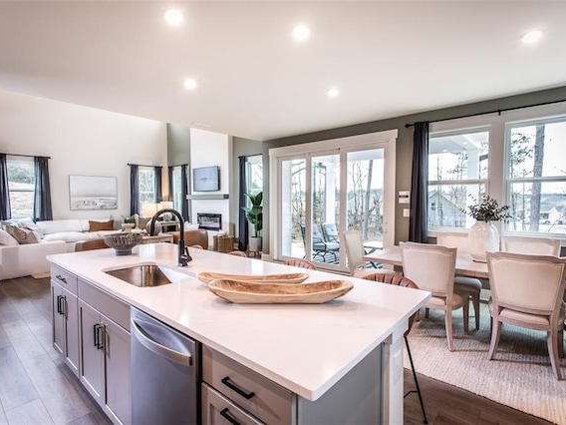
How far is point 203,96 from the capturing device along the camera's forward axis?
3552mm

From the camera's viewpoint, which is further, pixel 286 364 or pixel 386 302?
pixel 386 302

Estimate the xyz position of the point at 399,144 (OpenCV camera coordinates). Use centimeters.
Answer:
(172, -101, 449)

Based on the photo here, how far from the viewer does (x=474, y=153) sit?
3981 mm

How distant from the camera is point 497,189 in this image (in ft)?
12.4

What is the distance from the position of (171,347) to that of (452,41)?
2.82 metres

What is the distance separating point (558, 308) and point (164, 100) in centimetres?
429

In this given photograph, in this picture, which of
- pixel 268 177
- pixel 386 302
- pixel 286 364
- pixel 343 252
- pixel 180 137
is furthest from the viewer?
pixel 180 137

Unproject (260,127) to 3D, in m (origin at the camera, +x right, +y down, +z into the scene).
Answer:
(-0.39, -1.45, 5.11)

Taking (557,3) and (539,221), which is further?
(539,221)

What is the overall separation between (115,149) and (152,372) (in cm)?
885

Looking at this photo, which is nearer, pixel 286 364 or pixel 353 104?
pixel 286 364

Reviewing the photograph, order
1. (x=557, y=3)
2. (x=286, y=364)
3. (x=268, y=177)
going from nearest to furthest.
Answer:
(x=286, y=364)
(x=557, y=3)
(x=268, y=177)

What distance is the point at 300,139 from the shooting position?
18.7 ft

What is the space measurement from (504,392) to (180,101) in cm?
416

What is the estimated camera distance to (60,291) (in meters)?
2.21

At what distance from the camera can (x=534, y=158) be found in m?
3.59

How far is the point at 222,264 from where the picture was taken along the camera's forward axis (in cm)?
211

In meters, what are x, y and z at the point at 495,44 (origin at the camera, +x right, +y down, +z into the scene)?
(1.68, -1.33, 2.42)

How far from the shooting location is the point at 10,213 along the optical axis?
22.2ft

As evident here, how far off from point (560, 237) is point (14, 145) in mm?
10232

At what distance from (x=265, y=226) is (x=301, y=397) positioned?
5.56m

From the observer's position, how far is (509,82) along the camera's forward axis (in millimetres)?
3221
